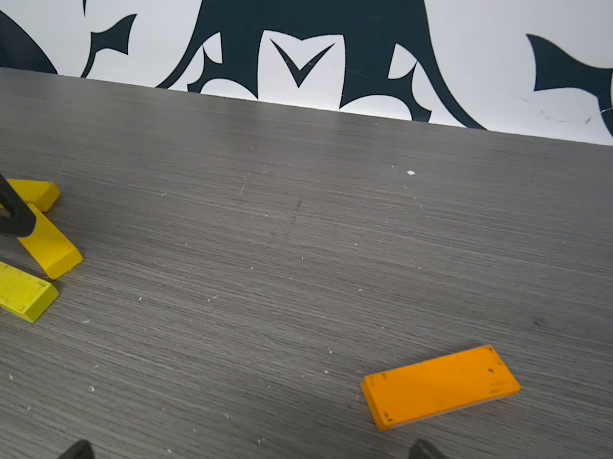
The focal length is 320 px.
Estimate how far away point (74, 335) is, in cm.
24.2
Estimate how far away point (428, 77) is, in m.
0.403
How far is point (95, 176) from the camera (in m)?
0.369
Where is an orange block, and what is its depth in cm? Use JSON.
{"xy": [415, 392], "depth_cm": 19.0}
